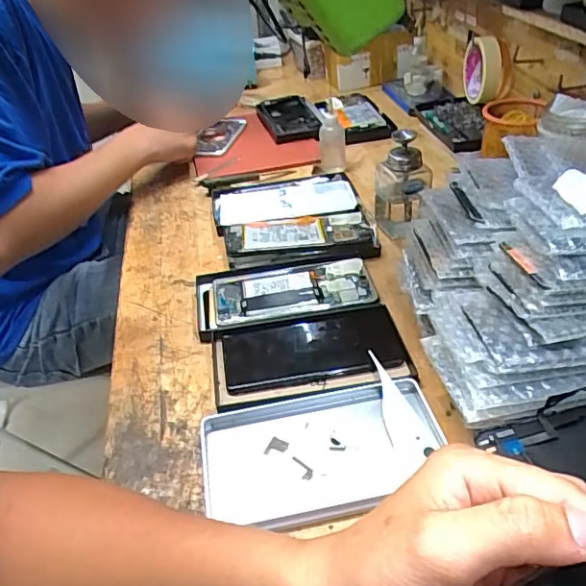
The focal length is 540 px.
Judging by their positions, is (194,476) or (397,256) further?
(397,256)

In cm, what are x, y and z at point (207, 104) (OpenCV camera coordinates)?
(-16.3, -36.2, 103.6)

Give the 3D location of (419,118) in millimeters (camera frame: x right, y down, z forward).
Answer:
(208, -287, 889)

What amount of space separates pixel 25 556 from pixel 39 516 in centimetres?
2.3

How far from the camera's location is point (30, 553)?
296 mm

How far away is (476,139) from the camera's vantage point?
79.0cm

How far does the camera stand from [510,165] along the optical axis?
0.478 meters

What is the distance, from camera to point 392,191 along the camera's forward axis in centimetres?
65.8

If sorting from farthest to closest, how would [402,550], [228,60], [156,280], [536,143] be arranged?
[228,60] > [156,280] > [536,143] > [402,550]

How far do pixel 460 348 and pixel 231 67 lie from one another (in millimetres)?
831

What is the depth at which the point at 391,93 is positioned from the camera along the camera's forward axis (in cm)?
102.7

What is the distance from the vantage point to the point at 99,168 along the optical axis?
0.685m

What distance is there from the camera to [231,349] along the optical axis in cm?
49.8

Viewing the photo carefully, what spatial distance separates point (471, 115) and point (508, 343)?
1.869 feet

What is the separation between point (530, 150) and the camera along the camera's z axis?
465 mm

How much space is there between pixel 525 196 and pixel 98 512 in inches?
13.90

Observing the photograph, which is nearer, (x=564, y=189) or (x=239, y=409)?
(x=564, y=189)

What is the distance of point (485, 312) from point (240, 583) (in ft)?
0.807

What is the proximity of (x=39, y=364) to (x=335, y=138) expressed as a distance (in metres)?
0.546

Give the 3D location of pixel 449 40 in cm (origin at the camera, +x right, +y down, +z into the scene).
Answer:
(26.8, -43.3, 92.8)

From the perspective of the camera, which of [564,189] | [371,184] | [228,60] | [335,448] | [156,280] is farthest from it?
[228,60]

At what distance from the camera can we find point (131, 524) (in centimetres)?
29.6

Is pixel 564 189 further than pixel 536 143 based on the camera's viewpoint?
No
